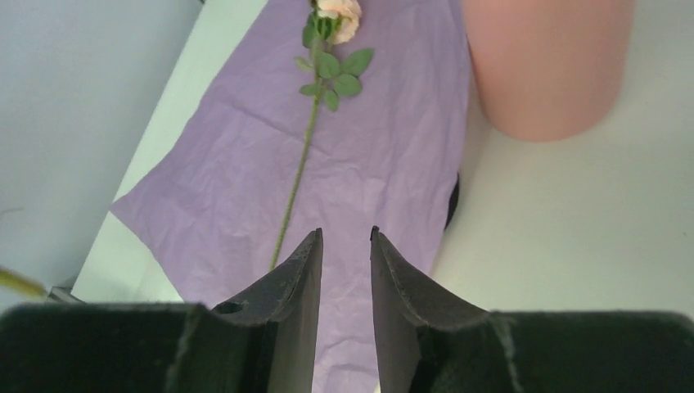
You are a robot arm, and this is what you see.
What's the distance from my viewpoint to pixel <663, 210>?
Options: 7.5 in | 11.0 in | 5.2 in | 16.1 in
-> 11.0 in
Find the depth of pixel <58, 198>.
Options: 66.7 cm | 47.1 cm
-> 66.7 cm
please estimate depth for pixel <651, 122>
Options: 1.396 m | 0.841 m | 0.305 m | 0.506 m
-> 0.305 m
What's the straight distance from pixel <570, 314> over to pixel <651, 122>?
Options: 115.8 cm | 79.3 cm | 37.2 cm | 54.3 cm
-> 37.2 cm
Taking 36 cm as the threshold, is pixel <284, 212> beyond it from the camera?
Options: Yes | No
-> Yes
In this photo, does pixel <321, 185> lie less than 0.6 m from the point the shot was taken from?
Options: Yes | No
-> Yes
